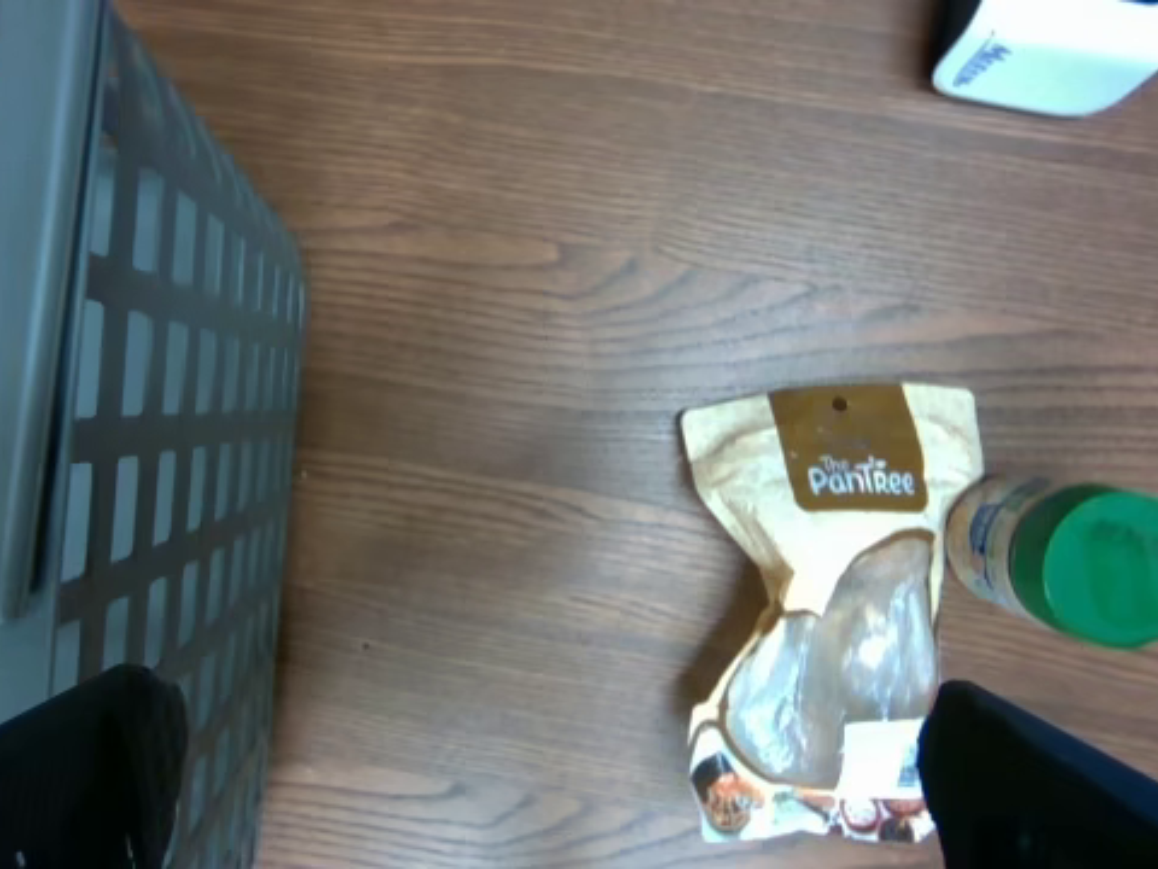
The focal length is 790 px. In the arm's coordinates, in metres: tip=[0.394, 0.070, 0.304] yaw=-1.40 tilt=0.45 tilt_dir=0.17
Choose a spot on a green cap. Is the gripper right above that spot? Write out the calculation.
Green cap: pixel (1108, 551)
Where the gripper would land: (543, 497)
Offset right in the picture ≈ 0.233 m
Offset up in the picture ≈ -0.013 m
Picture right, in the arm's axes = (cos(yaw), sin(yaw)) = (cos(-1.40), sin(-1.40)) = (0.170, -0.985)
Picture up, in the arm's axes = (-sin(yaw), cos(yaw)) = (0.985, 0.170)
Move = offset right × picture right + offset up × picture up = 0.233 × (0.170, -0.985) + (-0.013) × (0.985, 0.170) = (0.027, -0.232) m
Target = tip + move = (0.394, 0.070) + (0.027, -0.232) = (0.421, -0.162) m
Distance to move = √(0.027² + (-0.232)²) = 0.234 m
Lined up (within 0.02 m)? 0.234 ≥ 0.02, so no
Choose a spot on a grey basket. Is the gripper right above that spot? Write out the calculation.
Grey basket: pixel (42, 298)
Where the gripper would land: (543, 497)
Offset right in the picture ≈ -0.082 m
Offset up in the picture ≈ 0.056 m
Picture right, in the arm's axes = (cos(yaw), sin(yaw)) = (cos(-1.40), sin(-1.40)) = (0.170, -0.985)
Picture up, in the arm's axes = (-sin(yaw), cos(yaw)) = (0.985, 0.170)
Move = offset right × picture right + offset up × picture up = -0.082 × (0.170, -0.985) + 0.056 × (0.985, 0.170) = (0.041, 0.090) m
Target = tip + move = (0.394, 0.070) + (0.041, 0.090) = (0.435, 0.160) m
Distance to move = √(0.041² + 0.090²) = 0.099 m
Lined up (within 0.02 m)? 0.099 ≥ 0.02, so no
